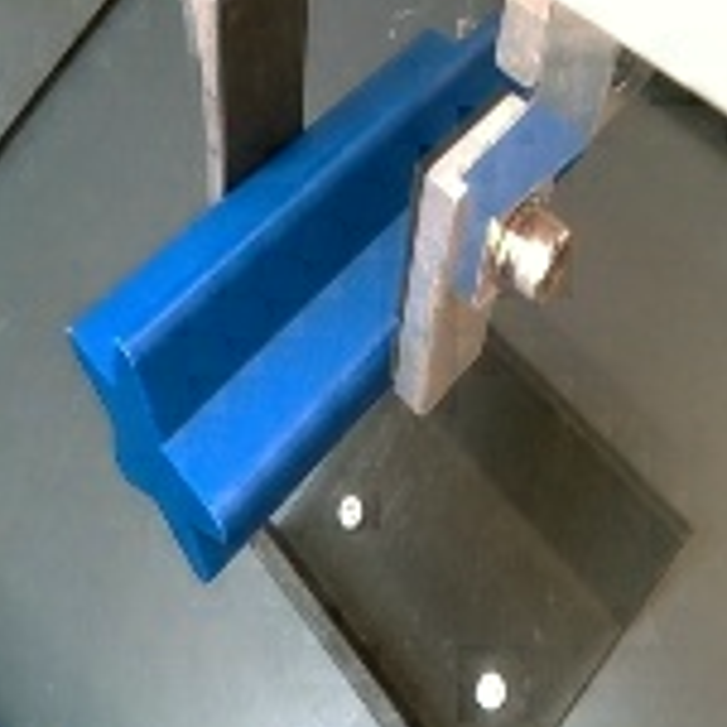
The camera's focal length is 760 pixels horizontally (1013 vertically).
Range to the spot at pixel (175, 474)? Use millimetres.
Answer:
124 millimetres
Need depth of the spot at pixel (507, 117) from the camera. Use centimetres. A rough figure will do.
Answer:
11 centimetres
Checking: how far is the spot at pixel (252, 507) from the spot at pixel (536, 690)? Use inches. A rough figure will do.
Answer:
7 inches
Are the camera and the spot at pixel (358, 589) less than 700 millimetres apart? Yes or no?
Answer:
yes
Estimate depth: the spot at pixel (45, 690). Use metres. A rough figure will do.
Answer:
0.33 metres
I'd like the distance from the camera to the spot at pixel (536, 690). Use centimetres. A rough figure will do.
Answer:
28 centimetres
